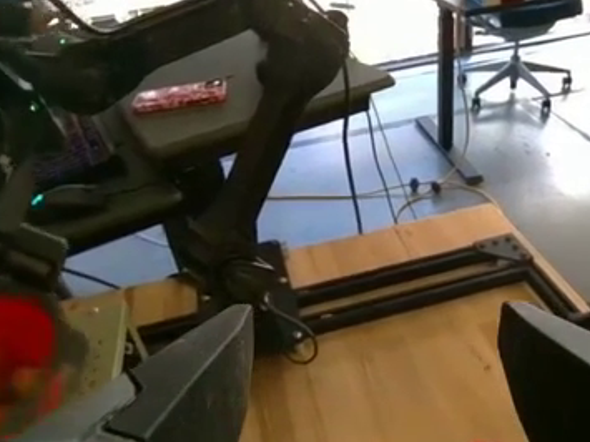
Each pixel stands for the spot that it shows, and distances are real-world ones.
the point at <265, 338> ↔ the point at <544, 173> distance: 88.4in
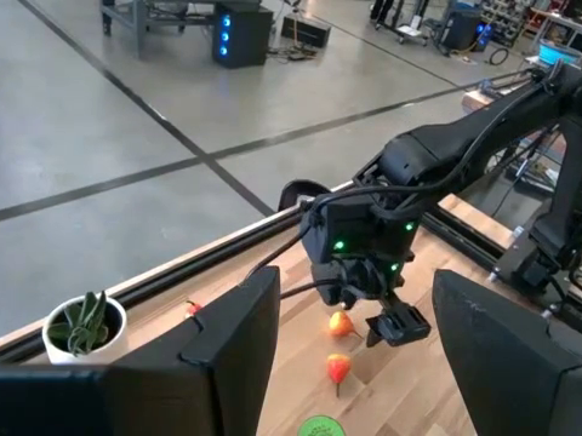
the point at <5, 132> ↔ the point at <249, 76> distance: 74.3in
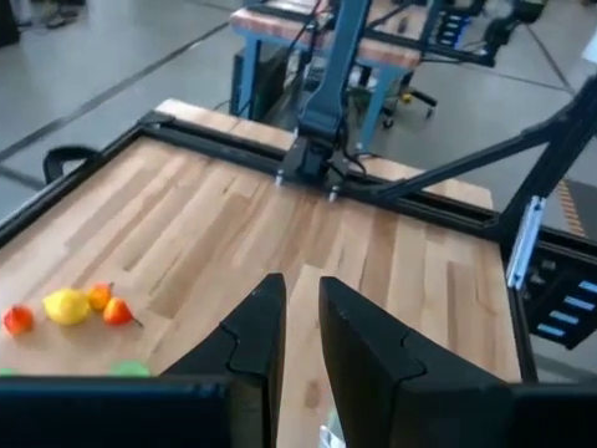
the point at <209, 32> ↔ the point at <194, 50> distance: 22.4in
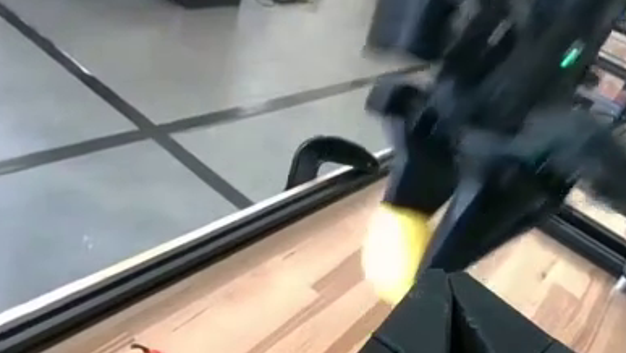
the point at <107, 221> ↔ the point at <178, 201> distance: 9.4in
